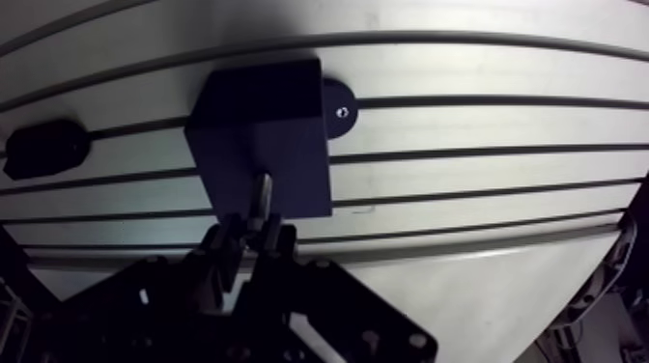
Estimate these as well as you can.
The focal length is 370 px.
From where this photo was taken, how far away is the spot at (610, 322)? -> roughly 218.4 cm
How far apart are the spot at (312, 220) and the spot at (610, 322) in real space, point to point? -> roughly 317.9 cm
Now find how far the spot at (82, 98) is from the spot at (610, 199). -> roughly 53.5 cm
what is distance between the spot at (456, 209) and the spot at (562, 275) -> roughly 23.3 cm
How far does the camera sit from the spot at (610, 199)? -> roughly 32.9 cm
